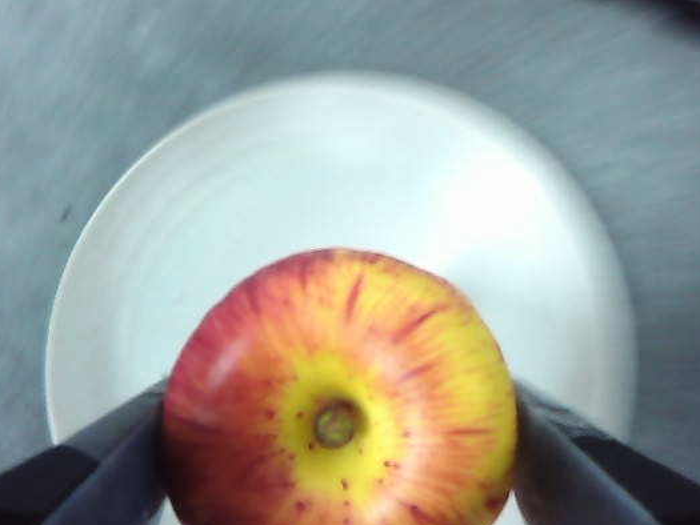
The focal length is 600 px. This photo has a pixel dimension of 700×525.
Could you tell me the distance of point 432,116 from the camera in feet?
0.782

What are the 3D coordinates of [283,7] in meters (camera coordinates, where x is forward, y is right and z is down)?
(0.292, -0.032, -0.123)

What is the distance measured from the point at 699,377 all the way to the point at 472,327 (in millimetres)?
146

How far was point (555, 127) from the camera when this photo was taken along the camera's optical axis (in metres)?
0.250

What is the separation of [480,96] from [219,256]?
131 mm

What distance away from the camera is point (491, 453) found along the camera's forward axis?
0.337 ft

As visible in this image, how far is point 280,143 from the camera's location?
0.267 m

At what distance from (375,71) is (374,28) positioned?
2.3 centimetres

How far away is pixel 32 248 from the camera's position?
272mm

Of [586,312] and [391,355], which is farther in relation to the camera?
[586,312]

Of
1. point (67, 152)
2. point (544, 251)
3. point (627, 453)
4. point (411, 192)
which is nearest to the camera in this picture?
point (627, 453)

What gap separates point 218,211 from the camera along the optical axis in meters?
0.262

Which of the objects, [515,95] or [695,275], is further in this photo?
[515,95]

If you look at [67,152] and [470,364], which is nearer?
[470,364]

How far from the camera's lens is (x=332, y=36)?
28.2cm

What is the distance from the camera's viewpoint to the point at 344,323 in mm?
104

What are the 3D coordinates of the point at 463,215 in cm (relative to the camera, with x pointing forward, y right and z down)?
(23.6, 4.4, -1.9)

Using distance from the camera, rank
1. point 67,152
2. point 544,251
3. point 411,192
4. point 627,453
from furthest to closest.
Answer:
point 67,152, point 411,192, point 544,251, point 627,453

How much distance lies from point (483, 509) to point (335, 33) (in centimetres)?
23.6

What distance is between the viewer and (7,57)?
1.015 feet

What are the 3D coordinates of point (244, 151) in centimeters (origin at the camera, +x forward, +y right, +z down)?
(26.9, -4.7, -5.0)

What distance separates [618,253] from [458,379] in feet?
0.504

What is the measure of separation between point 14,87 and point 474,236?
24.0 cm
